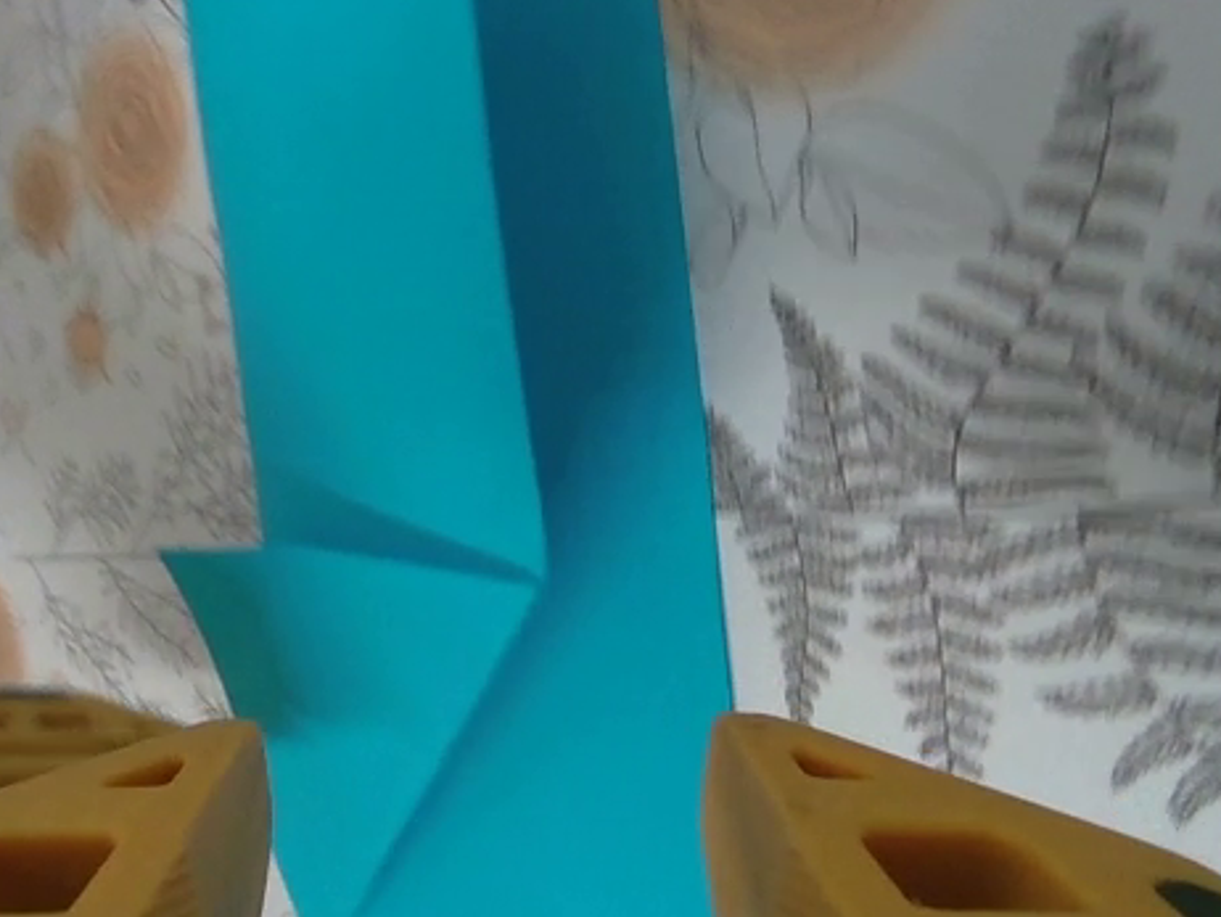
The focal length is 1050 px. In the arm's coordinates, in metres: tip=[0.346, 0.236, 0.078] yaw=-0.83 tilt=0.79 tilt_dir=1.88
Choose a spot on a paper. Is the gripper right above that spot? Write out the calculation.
Paper: at (421, 17)
Spot straight below the gripper: (791, 596)
Error right in the picture ≈ -0.050 m
Error up in the picture ≈ 0.077 m
Picture right, in the arm's axes = (cos(yaw), sin(yaw)) = (cos(-0.83), sin(-0.83)) = (0.675, -0.738)
Picture up, in the arm's axes = (-sin(yaw), cos(yaw)) = (0.738, 0.675)
Move = error right × picture right + error up × picture up = -0.050 × (0.675, -0.738) + 0.077 × (0.738, 0.675) = (0.023, 0.089) m
Target = tip + move = (0.346, 0.236) + (0.023, 0.089) = (0.369, 0.325) m
Distance to move = √(0.023² + 0.089²) = 0.092 m
Lined up (within 0.02 m)? 0.092 ≥ 0.02, so no
